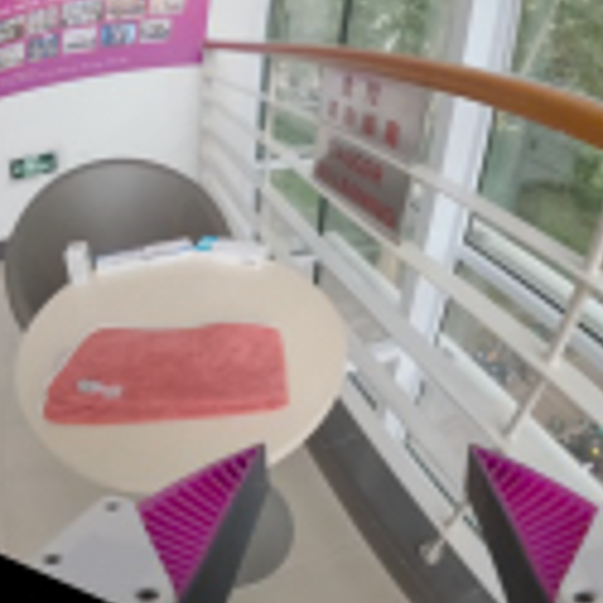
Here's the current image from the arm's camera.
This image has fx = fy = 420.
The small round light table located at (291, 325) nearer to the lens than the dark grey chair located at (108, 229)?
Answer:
yes
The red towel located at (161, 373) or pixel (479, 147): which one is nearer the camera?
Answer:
The red towel located at (161, 373) is closer to the camera.
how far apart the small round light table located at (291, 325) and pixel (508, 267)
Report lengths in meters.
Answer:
Best guess: 1.479 m.
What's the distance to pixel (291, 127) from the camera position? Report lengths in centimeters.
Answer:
Approximately 291.0 cm.
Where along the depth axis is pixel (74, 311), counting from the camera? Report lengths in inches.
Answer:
Approximately 28.6 in.
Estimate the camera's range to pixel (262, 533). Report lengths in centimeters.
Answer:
108.3 cm, roughly.
